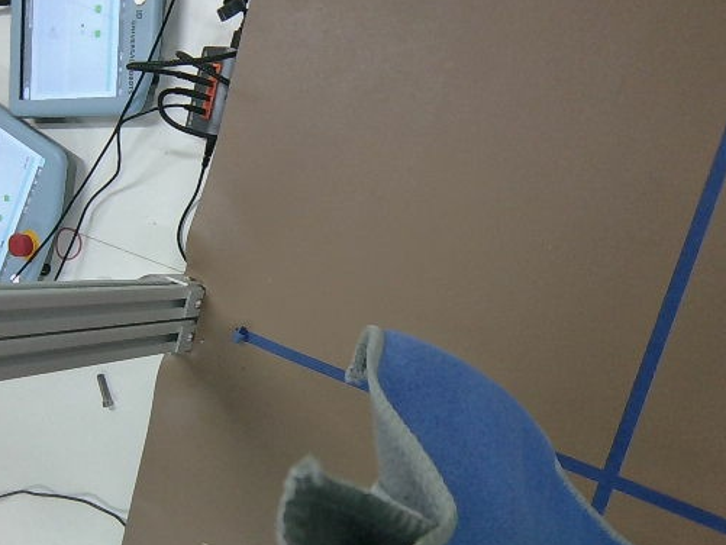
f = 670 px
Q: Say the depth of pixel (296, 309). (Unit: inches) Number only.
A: 22.9
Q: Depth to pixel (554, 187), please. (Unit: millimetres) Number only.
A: 497
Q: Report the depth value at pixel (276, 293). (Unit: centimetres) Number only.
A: 58.9
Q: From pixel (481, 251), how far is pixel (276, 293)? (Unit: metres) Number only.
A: 0.185
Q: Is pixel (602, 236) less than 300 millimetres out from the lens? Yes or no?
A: No
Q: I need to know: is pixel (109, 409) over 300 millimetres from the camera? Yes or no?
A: Yes
